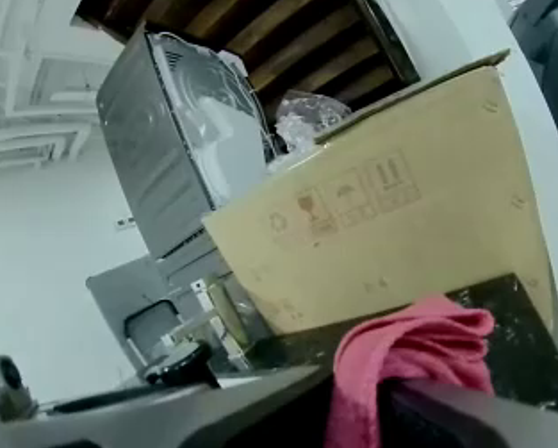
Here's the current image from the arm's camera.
Input: For this image, determine the depth of point (289, 116). Reply in plain English.
Output: It's roughly 527 mm from the lens.
Input: Point (473, 120) or the cloth located at (366, 414): which one is nearer the camera? Reply in plain English.
Output: Closer: the cloth located at (366, 414)
Input: Which is at less depth: point (132, 127) or point (309, 86)? Reply in plain English.
Output: The nearer one is point (132, 127).
Input: distance camera point (435, 389)
Reply in plain English.
Output: 66 mm or so.
Input: distance camera point (318, 275)
Reply in plain English.
Output: It's roughly 416 mm from the lens.
Input: Give me the depth of point (250, 254). Reply in plain English.
Output: Close to 479 mm.
